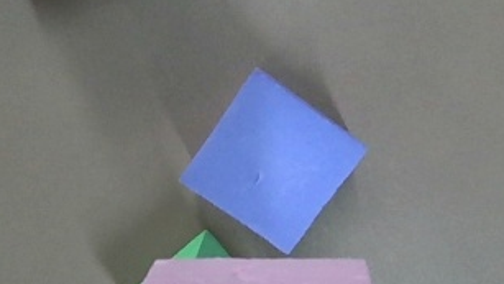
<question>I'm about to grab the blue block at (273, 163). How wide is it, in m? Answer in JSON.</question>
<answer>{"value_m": 0.058}</answer>
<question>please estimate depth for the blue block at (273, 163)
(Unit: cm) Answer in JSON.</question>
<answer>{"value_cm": 27.8}</answer>
